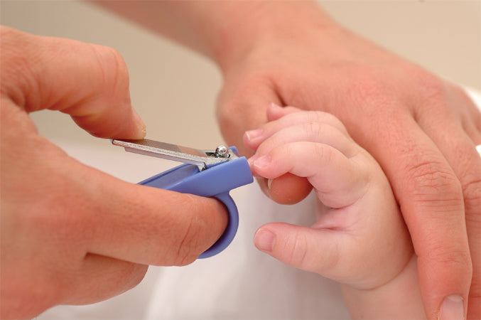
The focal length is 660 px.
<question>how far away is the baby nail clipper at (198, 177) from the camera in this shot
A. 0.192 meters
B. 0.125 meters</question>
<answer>A</answer>
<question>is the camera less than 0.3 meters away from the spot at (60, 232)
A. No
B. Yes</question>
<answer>B</answer>
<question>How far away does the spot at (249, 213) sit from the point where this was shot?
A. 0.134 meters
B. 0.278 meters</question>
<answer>B</answer>
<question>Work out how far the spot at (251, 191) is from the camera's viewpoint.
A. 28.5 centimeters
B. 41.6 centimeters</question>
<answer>A</answer>
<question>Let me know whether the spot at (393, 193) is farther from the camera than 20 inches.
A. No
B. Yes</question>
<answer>A</answer>
